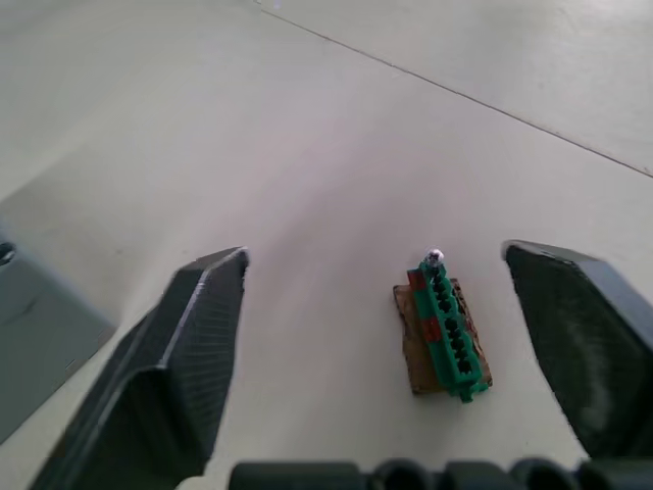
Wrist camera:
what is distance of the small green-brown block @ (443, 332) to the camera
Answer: 12.5 centimetres
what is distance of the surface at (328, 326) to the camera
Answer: 14.0 centimetres
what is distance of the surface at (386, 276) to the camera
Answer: 15.2 centimetres
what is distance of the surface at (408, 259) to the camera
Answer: 15.5 centimetres
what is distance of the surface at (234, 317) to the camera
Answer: 9.0 centimetres
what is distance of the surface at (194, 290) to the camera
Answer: 7.1 centimetres
